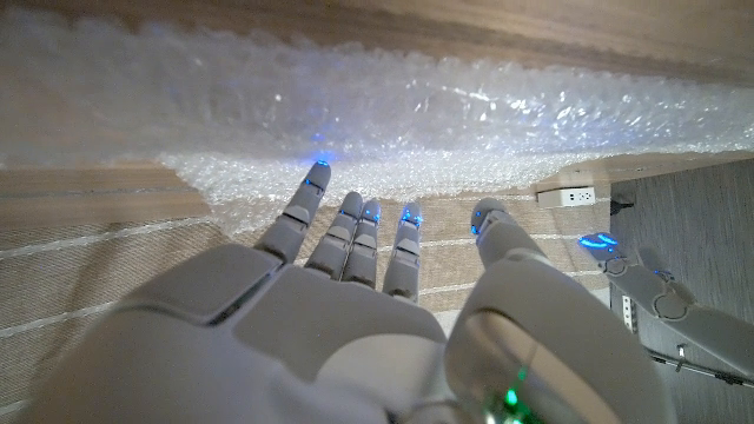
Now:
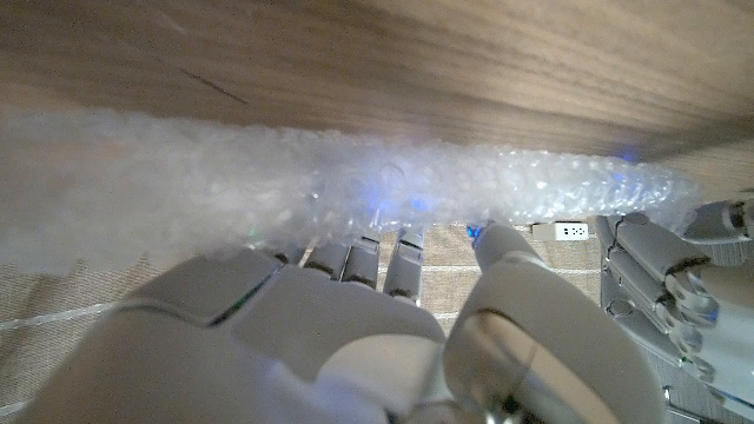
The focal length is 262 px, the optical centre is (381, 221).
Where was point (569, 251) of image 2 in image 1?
[577, 217]
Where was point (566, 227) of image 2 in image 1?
[571, 193]
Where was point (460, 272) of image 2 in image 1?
[467, 245]
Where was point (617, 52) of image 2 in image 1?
[563, 21]
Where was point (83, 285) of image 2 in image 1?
[117, 278]
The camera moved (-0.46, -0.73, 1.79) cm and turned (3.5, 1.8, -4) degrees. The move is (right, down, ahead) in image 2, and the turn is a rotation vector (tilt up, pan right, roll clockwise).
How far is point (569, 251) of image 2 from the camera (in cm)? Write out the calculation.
Match in image 1: (577, 217)
Lens distortion: small
Corrected for the turn = (577, 217) rotated by (-3.5, -1.8, 4) degrees = (564, 246)
Parallax in x = 564 - 569 = -5 px, too small to triangulate
Depth by eye ≈ 82.4 cm
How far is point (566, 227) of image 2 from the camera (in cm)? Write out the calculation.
Match in image 1: (571, 193)
Lens distortion: small
Corrected for the turn = (571, 193) rotated by (-3.5, -1.8, 4) degrees = (559, 222)
Parallax in x = 559 - 566 = -7 px, too small to triangulate
Depth by eye ≈ 70.7 cm
